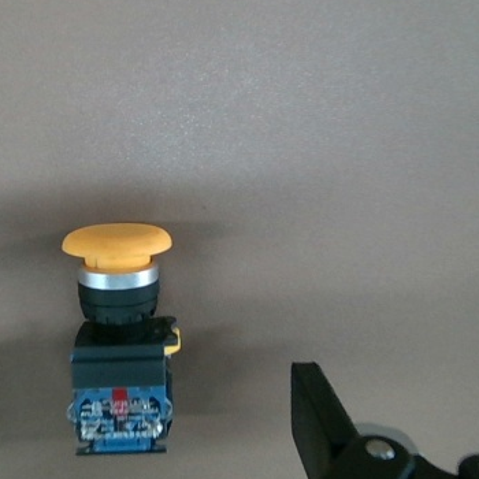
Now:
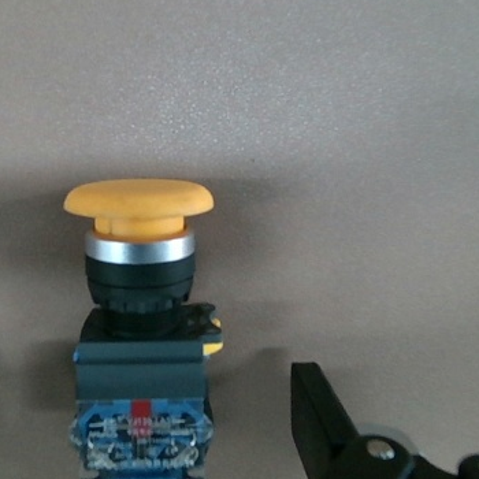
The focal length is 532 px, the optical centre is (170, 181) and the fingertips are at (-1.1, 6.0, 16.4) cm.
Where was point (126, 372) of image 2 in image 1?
[109, 368]
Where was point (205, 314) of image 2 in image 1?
[168, 324]
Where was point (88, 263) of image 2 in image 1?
[80, 289]
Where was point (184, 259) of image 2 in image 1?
[150, 285]
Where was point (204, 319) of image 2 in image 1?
[167, 328]
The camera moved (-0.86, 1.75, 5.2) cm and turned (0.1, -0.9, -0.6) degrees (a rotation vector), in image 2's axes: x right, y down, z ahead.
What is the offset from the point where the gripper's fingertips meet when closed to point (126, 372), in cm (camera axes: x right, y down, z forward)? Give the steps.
Match in image 1: (109, 368)
Lens distortion: small, but the point shifts too little to triangulate reliably
Estimated depth ≈ 14.0 cm
Right of the camera = (x - centre x) * depth / focal length = (126 - 170) * 14.0 / 532 = -1.2 cm
Down from the camera = (y - centre y) * depth / focal length = (372 - 181) * 14.0 / 532 = 5.0 cm
From the fingertips = (right, down, depth) - fingertips = (-1.2, 5.0, 14.0) - (-1.1, 6.0, 16.4) = (-0.1, -1.0, -2.4) cm
Between the fingers? maybe
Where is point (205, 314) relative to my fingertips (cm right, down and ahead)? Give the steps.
Match in image 1: (168, 324)
Lens distortion: small
Corrected for the turn = (168, 324) rotated by (-0.1, 0.9, 0.6) degrees = (175, 325)
Disparity in x = 175 - 205 = -30 px
Pixels from centre = 175 - 170 = 5 px
Depth = (focal length * move right - pixels from centre * move ahead) / disparity = (532 * (-0.86) - 5 * 5.2) / (-30) = (-457.52 - 26) / (-30) = -483.52 / (-30) = 16.1 cm
Right of the camera = (x - centre x) * depth / focal length = (205 - 170) * 16.1 / 532 = 1.1 cm
Down from the camera = (y - centre y) * depth / focal length = (314 - 181) * 16.1 / 532 = 4.0 cm
From the fingertips = (right, down, depth) - fingertips = (1.1, 4.0, 16.1) - (-1.1, 6.0, 16.4) = (2.2, -2.0, -0.3) cm
Between the fingers? no
